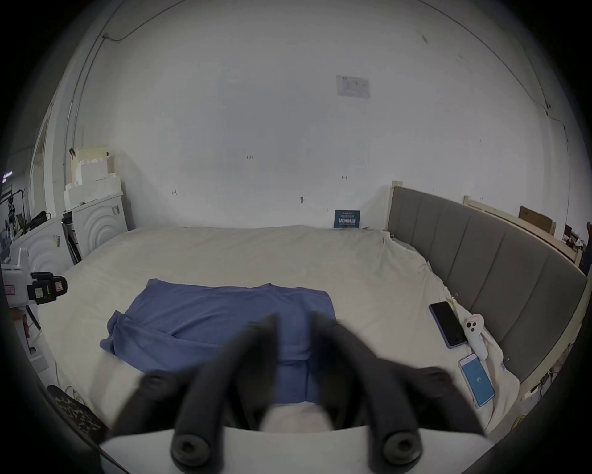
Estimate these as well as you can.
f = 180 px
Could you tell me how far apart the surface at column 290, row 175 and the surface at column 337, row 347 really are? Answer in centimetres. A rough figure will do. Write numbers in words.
one hundred ten centimetres
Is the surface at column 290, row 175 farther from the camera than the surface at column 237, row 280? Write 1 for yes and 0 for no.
1
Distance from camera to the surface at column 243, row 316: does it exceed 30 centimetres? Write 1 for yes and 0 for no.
1
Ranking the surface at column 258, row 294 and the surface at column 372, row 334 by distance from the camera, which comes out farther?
the surface at column 258, row 294
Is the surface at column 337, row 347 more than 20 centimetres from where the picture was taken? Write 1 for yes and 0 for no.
0
